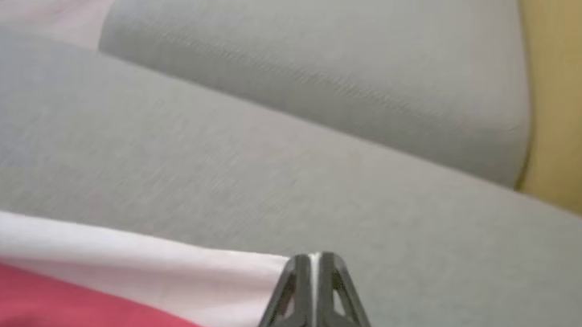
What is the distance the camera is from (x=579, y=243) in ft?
0.91

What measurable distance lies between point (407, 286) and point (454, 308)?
29mm

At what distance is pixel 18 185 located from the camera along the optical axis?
0.817ft

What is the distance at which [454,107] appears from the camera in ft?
1.52

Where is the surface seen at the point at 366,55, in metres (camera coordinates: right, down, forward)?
(0.089, -0.124, 0.488)

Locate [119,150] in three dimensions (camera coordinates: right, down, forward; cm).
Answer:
(-11.8, -0.8, 28.4)

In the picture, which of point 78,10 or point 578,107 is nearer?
point 578,107

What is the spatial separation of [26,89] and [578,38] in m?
0.61

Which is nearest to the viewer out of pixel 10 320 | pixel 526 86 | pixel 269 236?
pixel 10 320

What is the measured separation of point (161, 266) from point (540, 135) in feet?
1.65

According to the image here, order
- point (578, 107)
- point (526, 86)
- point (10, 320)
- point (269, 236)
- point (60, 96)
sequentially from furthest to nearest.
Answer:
point (526, 86), point (578, 107), point (60, 96), point (269, 236), point (10, 320)

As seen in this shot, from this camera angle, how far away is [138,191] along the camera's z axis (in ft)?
0.84

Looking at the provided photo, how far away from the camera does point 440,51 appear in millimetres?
508

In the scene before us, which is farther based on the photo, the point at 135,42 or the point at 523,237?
the point at 135,42

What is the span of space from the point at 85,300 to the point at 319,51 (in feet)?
1.28

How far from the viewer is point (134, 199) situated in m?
0.25

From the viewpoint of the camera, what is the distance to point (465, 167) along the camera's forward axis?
0.47m

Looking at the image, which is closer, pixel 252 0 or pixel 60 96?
pixel 60 96

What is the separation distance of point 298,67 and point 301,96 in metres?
0.03

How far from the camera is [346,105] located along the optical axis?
47.5 centimetres

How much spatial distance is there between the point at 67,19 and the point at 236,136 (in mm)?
1128

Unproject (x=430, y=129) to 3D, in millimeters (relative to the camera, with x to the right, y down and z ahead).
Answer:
(161, -38, 463)

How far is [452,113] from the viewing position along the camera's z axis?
46.0 centimetres
